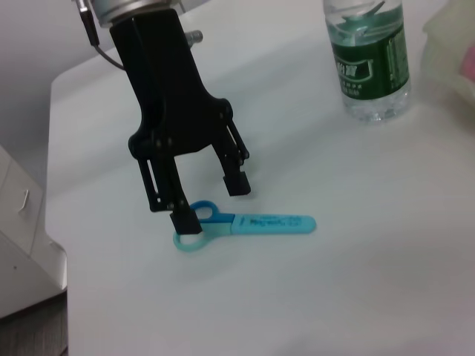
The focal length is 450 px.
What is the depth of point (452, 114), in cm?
38.0
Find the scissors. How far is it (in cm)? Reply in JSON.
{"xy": [220, 224], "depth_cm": 36.8}
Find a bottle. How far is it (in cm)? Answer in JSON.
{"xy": [365, 27], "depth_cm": 34.0}
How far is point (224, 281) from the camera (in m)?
0.336
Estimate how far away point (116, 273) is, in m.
0.380
